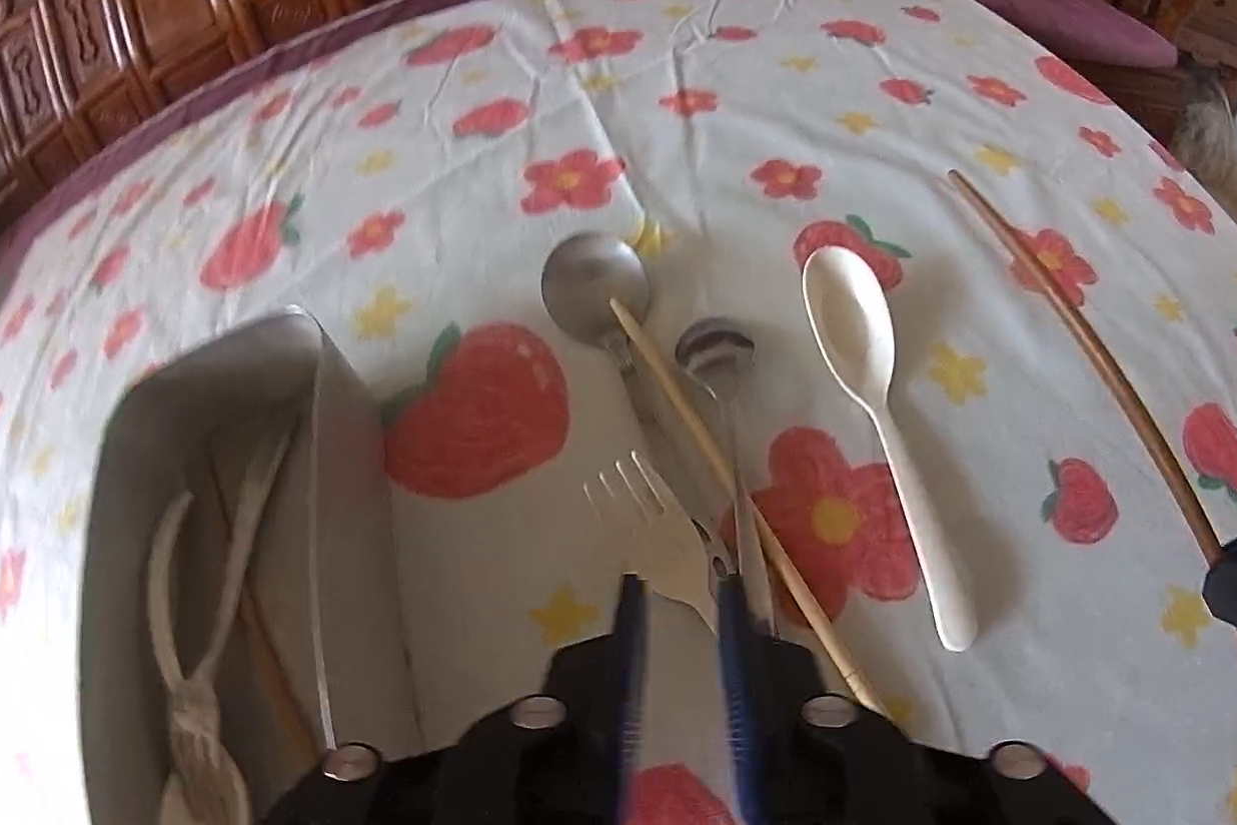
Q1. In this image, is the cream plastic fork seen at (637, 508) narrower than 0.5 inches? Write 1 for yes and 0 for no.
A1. 0

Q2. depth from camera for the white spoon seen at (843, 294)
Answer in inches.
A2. ~9 inches

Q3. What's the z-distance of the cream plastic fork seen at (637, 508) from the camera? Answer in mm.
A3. ~205 millimeters

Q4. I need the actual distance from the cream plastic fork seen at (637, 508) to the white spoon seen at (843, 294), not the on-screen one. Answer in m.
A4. ~0.11 meters

